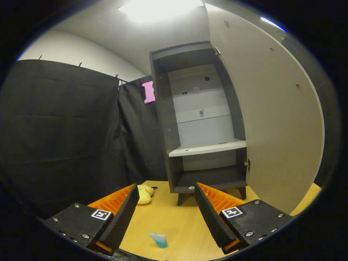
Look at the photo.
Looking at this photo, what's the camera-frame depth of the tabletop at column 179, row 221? 34.3 centimeters
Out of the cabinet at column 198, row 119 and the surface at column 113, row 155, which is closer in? the cabinet at column 198, row 119
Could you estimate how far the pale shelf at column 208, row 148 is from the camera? 47.4 centimeters
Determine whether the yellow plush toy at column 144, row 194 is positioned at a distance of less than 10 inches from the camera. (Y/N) N
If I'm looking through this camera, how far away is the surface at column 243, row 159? 47.0 centimeters
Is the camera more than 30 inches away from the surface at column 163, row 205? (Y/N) N
